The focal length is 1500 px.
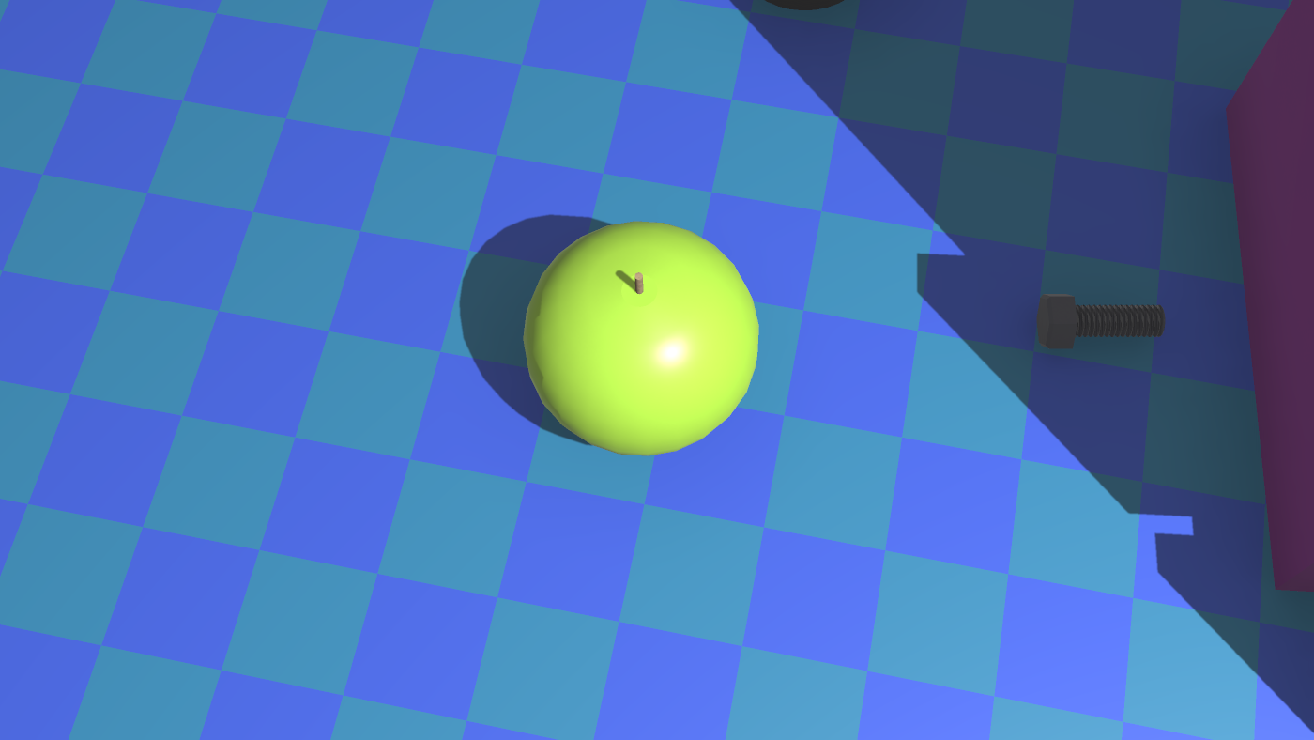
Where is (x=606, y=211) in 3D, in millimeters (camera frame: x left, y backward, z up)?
(19, -568, 60)

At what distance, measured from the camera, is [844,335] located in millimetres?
547

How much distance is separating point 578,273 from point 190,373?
160mm

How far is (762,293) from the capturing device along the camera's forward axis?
0.55 m

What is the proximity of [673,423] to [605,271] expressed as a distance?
53mm

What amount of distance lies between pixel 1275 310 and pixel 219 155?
39.4 centimetres

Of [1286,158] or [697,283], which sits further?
[1286,158]

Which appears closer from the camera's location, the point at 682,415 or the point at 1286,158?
the point at 682,415

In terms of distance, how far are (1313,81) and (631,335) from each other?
244 mm

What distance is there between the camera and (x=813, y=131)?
581 millimetres

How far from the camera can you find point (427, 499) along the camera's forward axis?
523mm

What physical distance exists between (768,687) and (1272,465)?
191mm

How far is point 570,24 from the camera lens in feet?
1.97

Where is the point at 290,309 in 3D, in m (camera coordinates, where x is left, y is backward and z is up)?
(0.135, -0.553, 0.022)

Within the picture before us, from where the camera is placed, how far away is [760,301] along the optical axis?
0.55 meters

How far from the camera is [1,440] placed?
1.749 feet

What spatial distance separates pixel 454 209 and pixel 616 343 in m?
0.13

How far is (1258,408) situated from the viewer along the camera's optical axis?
0.53 metres

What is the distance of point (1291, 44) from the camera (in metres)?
0.52

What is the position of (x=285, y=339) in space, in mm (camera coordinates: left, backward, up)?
(136, -548, 11)
